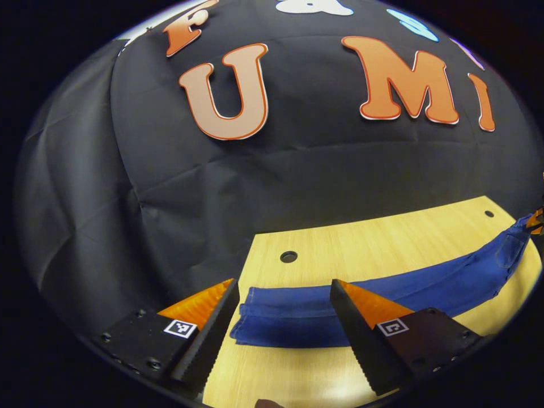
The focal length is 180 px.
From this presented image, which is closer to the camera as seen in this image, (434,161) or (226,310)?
(226,310)

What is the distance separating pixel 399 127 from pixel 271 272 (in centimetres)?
61.3

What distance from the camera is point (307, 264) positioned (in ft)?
1.678

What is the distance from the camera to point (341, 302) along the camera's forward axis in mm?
110

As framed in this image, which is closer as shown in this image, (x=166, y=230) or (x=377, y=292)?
(x=377, y=292)

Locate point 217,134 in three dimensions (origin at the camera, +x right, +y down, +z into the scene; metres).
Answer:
(-0.151, -0.214, 0.445)

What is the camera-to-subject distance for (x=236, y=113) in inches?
16.24

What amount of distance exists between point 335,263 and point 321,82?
56.5 cm

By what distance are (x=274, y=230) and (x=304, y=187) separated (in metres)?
0.232

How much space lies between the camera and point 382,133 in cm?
39.1

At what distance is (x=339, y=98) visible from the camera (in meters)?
0.357

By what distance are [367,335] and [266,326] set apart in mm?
339

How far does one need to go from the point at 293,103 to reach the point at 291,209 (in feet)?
1.245

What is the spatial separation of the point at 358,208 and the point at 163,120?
2.318ft

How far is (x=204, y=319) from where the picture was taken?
80 mm

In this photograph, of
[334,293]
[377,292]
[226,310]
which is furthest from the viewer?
[377,292]

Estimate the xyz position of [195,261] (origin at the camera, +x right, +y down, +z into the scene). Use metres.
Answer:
(-0.304, 0.254, 0.637)

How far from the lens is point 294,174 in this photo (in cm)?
51.9

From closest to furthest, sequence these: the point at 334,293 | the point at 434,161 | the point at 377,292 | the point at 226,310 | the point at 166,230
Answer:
1. the point at 226,310
2. the point at 334,293
3. the point at 377,292
4. the point at 434,161
5. the point at 166,230

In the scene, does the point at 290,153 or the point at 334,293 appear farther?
the point at 290,153

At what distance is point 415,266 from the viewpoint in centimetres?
35.3

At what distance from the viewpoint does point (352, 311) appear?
8.6cm

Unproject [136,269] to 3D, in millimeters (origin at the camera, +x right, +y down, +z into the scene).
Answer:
(-456, 241, 442)
